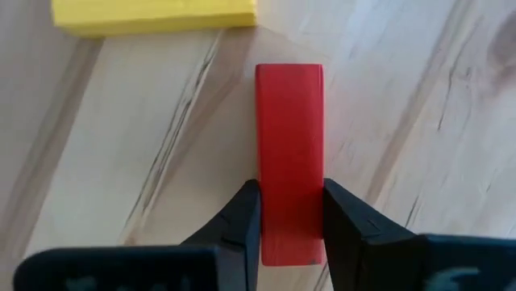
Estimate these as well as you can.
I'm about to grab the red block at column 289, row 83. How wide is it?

around 2.3cm

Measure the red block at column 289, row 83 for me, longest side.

around 7.3cm

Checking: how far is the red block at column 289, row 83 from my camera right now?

around 9.2cm

